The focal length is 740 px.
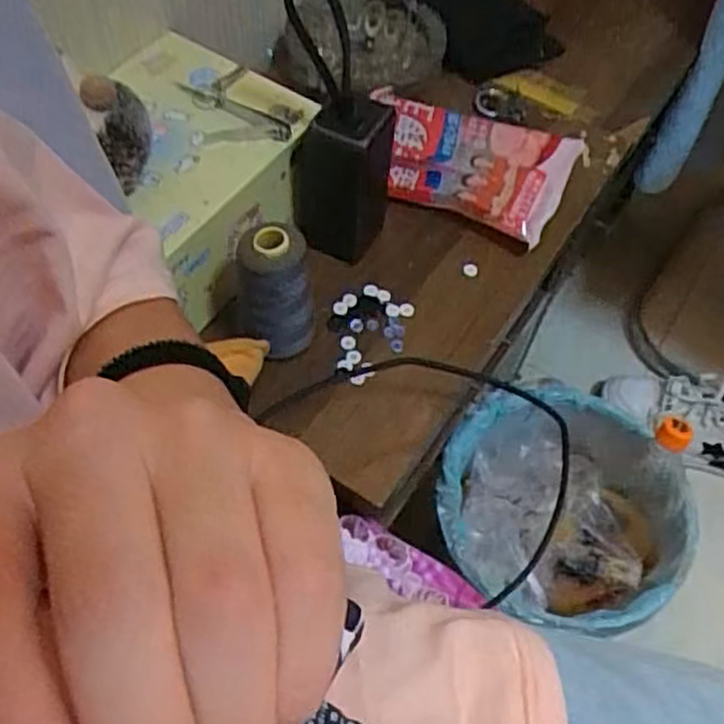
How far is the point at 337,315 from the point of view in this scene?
0.585 meters

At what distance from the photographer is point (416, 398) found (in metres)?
0.562

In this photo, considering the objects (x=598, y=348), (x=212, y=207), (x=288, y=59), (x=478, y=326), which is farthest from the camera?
(x=598, y=348)

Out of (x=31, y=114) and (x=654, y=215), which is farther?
(x=654, y=215)

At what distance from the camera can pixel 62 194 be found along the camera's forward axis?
36.0 centimetres

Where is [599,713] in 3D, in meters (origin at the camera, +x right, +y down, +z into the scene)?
(0.115, 0.170, 0.359)

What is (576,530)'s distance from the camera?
0.738 metres

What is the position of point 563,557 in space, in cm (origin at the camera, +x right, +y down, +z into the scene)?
(20.1, 19.6, 74.2)

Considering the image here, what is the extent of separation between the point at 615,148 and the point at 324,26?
0.289 metres

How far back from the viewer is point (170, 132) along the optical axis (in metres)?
0.533

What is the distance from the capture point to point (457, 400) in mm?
554

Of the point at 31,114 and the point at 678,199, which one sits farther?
the point at 678,199

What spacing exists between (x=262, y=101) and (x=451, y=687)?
414 millimetres

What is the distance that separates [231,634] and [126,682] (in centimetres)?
1.8

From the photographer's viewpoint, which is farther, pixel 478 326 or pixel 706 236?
pixel 706 236

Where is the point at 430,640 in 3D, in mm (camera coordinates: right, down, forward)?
(33, 135, 359)

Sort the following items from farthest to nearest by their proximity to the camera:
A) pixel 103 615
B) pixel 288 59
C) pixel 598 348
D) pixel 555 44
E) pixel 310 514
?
pixel 598 348 → pixel 555 44 → pixel 288 59 → pixel 310 514 → pixel 103 615

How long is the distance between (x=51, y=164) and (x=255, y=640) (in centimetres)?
29.8

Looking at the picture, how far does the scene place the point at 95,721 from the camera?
0.376 feet

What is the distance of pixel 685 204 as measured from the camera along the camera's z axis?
1.233 m

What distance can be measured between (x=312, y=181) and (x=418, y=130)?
0.120 m

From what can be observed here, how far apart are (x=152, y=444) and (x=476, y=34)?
0.730 metres

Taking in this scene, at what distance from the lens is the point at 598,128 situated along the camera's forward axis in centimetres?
71.2
